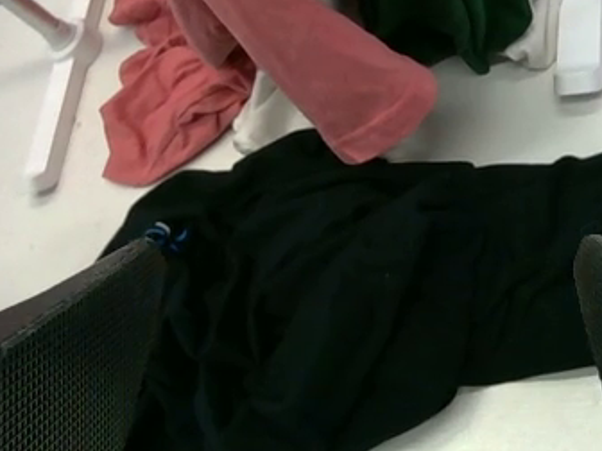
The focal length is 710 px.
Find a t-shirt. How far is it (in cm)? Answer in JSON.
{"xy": [339, 294], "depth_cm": 39.6}
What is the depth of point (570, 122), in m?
0.472
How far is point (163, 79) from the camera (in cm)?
66.1
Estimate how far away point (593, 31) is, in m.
0.476
